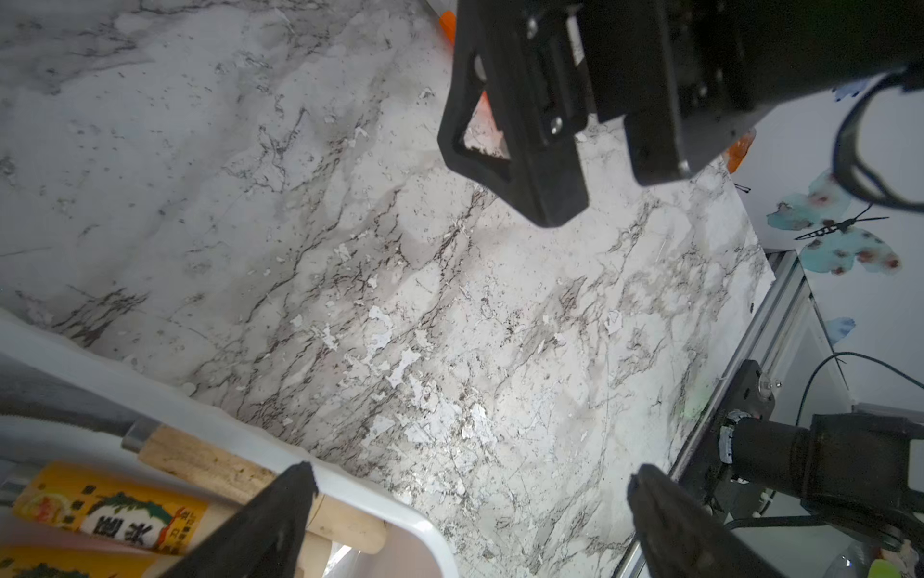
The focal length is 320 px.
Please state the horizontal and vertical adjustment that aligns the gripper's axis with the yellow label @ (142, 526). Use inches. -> left: 5.7 in and down: 2.5 in
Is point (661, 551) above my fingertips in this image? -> no
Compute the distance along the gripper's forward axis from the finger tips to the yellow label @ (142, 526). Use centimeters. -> 2.3 cm
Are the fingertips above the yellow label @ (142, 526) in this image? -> yes
